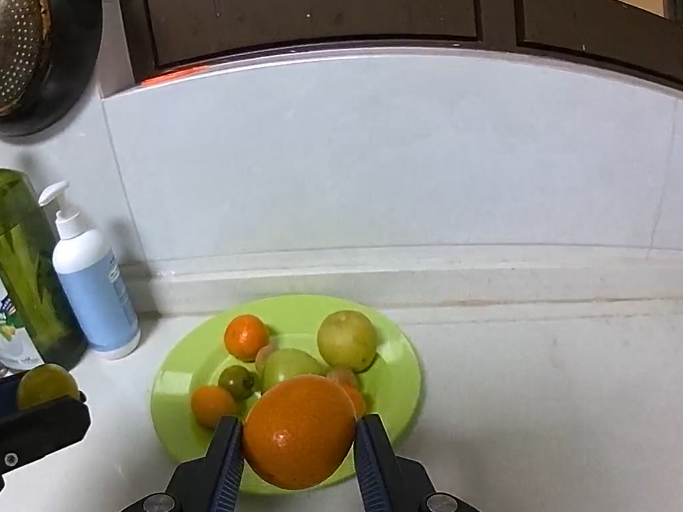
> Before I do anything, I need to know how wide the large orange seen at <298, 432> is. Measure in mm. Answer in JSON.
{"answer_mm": 31}
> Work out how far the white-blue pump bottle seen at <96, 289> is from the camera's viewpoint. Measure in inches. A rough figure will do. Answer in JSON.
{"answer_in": 14}
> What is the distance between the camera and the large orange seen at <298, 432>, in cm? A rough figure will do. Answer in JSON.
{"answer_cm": 11}
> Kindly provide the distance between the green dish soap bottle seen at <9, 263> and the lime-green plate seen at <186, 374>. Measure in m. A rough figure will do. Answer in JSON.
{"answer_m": 0.20}
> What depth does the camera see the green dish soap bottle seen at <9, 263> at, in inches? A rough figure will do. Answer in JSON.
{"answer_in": 12}
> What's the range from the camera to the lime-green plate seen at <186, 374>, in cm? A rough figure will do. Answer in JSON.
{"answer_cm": 35}
